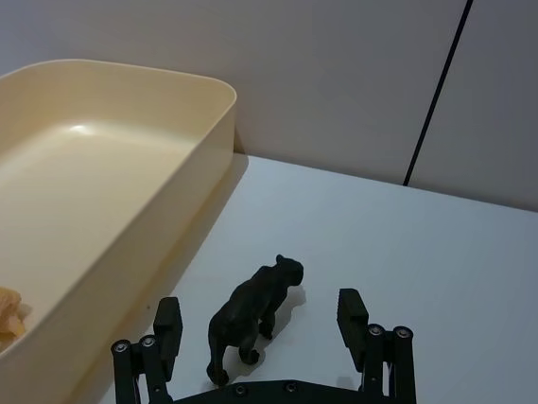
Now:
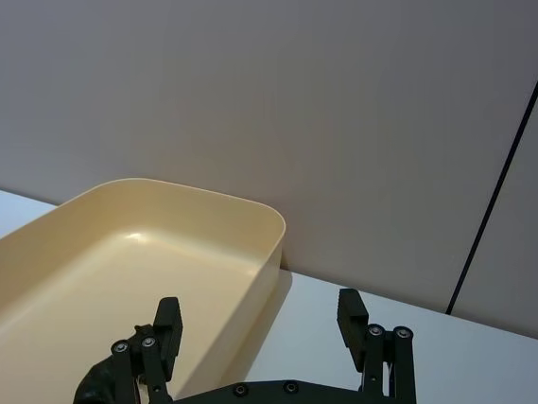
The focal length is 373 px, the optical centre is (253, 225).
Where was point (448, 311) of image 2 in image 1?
[406, 182]
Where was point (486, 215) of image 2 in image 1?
[443, 70]
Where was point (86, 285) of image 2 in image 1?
[25, 177]
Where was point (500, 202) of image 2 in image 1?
[457, 54]
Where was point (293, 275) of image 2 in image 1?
[249, 158]
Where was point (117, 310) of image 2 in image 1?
[61, 198]
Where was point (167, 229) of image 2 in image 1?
[112, 118]
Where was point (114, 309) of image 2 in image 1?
[58, 197]
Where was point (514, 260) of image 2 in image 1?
[469, 120]
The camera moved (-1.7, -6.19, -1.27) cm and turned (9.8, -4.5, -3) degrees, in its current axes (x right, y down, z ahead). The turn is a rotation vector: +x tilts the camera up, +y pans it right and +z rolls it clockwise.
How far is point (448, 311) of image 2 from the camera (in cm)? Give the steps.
In image 1: (406, 182)
Lens distortion: small
Corrected for the turn = (406, 182) rotated by (-9.8, 4.5, 3) degrees = (441, 255)
Disparity in y = 255 - 311 = -56 px
Pixels from centre = 255 - 225 = 30 px
Depth = (focal length * move down - pixels from centre * move ahead) / disparity = (373 * (-6.19) - 30 * (-1.27)) / (-56) = (-2308.87 - (-38.1)) / (-56) = -2270.77 / (-56) = 40.5 cm
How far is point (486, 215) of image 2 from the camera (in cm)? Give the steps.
In image 1: (443, 70)
Lens distortion: small
Corrected for the turn = (443, 70) rotated by (-9.8, 4.5, 3) degrees = (476, 146)
Disparity in y = 146 - 215 = -69 px
Pixels from centre = 146 - 225 = -79 px
Depth = (focal length * move down - pixels from centre * move ahead) / disparity = (373 * (-6.19) - (-79) * (-1.27)) / (-69) = (-2308.87 - 100.33) / (-69) = -2409.2 / (-69) = 34.9 cm
